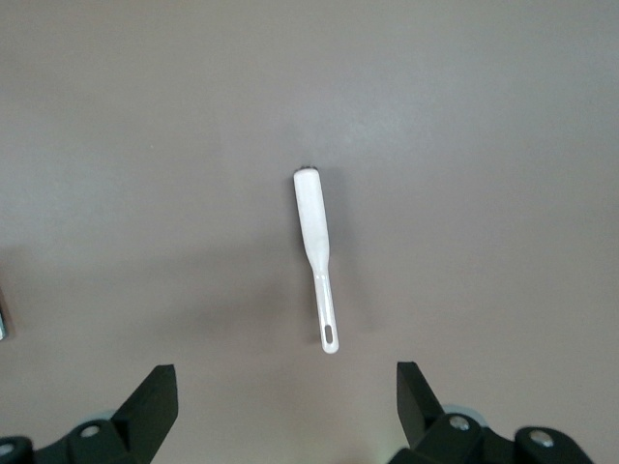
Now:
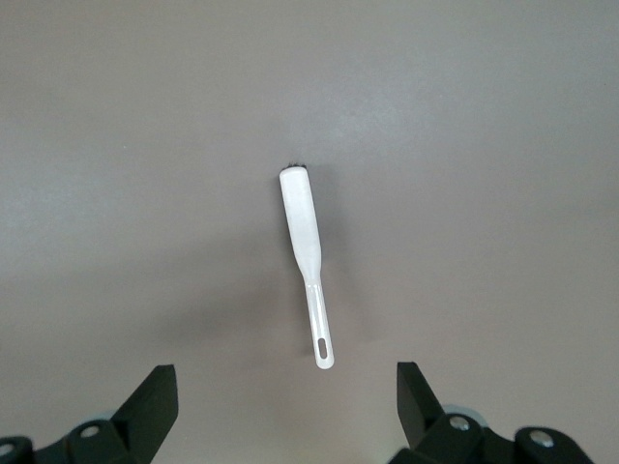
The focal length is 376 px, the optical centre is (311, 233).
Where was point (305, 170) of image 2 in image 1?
[316, 172]
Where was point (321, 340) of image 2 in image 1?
[327, 327]
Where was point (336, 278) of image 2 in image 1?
[341, 272]
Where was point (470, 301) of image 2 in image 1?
[464, 295]
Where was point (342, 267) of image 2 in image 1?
[348, 261]
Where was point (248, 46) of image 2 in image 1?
[268, 59]
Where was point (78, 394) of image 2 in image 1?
[100, 374]
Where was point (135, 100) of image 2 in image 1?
[164, 104]
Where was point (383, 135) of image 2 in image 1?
[388, 142]
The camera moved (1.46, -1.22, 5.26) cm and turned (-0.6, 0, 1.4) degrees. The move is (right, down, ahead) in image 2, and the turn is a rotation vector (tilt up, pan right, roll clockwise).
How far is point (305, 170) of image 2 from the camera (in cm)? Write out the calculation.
Match in image 1: (316, 172)
Lens distortion: small
Corrected for the turn = (316, 172) rotated by (0.6, 0, -1.4) degrees = (314, 168)
Parallax in x = 314 - 305 = 9 px, too small to triangulate
Depth by eye: about 51.1 cm
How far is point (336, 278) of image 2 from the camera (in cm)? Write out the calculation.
Match in image 1: (341, 272)
Lens distortion: small
Corrected for the turn = (341, 272) rotated by (0.6, 0, -1.4) degrees = (342, 267)
Parallax in y = 267 - 278 = -11 px
Pixels from centre = 267 - 233 = 34 px
Depth = (focal length * move down - pixels from centre * move ahead) / parallax = (376 * (-1.22) - 34 * 5.26) / (-11) = (-458.72 - 178.84) / (-11) = -637.56 / (-11) = 58.0 cm
